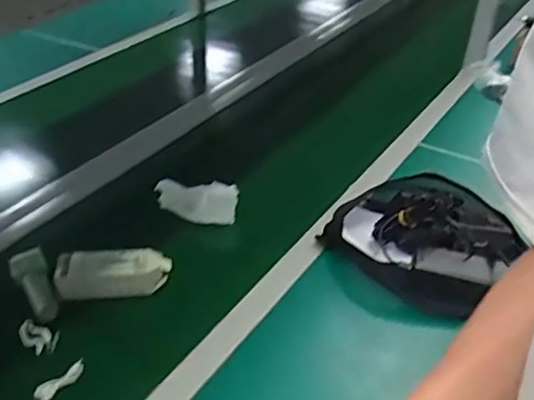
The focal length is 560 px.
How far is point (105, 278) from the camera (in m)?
0.76
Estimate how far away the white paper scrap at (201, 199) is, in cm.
91.0
